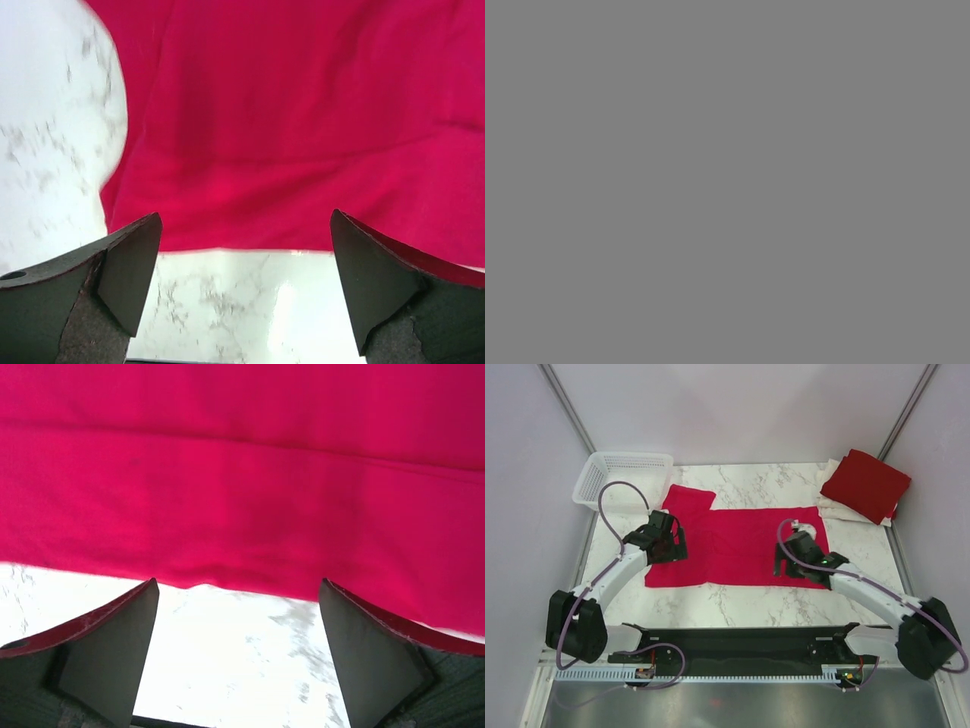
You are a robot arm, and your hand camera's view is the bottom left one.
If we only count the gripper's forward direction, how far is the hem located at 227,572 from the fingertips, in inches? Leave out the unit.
1.8
